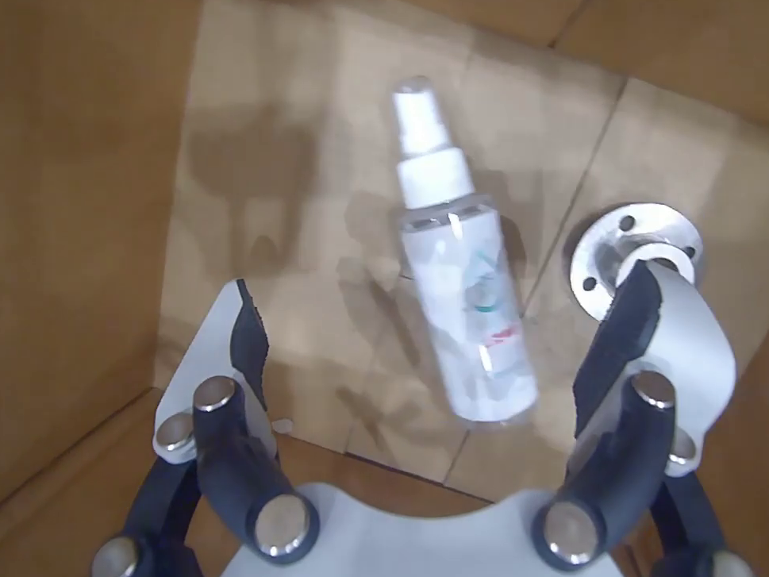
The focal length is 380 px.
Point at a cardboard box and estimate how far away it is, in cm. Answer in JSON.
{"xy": [59, 139], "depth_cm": 12.0}
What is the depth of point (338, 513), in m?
0.061
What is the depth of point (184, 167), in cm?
18.0
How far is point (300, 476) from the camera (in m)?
0.192
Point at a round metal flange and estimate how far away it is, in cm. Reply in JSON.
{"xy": [596, 259], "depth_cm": 16.4}
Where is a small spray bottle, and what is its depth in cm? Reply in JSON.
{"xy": [461, 292], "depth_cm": 14.3}
